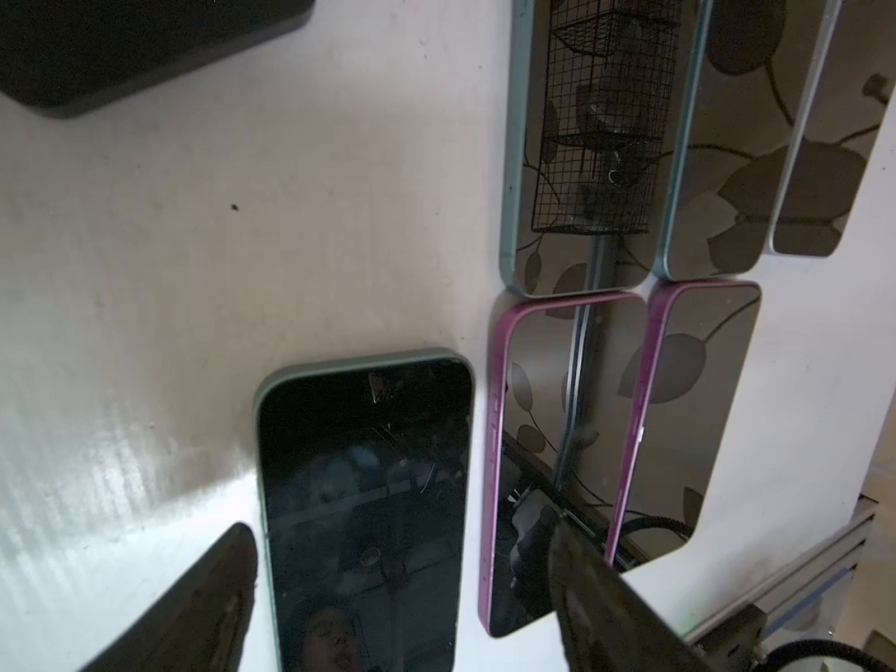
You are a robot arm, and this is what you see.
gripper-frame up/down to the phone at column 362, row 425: up: 1.1 centimetres
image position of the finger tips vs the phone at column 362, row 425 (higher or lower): lower
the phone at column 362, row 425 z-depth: 11.8 centimetres
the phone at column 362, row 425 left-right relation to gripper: left
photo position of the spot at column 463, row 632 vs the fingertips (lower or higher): lower
